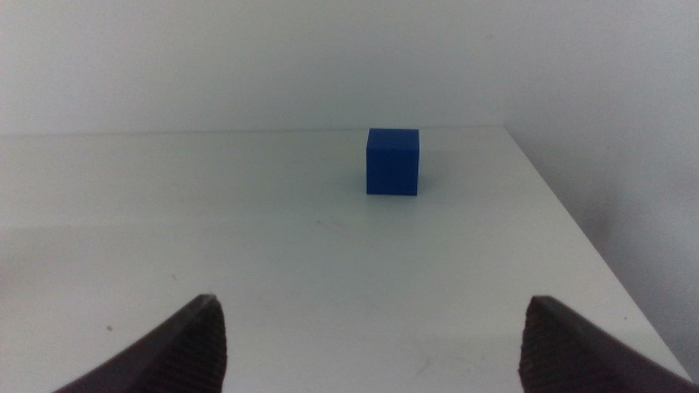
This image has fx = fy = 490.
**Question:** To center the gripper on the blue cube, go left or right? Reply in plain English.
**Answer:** Looks like right.

